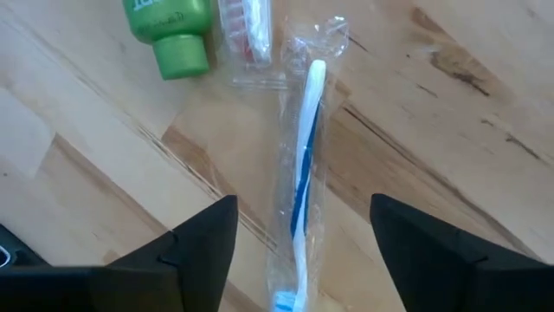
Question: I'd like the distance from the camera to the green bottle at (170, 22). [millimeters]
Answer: 117 millimeters

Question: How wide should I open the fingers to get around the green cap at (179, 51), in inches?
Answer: 0.8 inches

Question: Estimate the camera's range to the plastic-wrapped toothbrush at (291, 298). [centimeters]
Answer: 15.7 centimeters

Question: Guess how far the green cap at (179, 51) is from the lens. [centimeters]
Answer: 12.1 centimeters

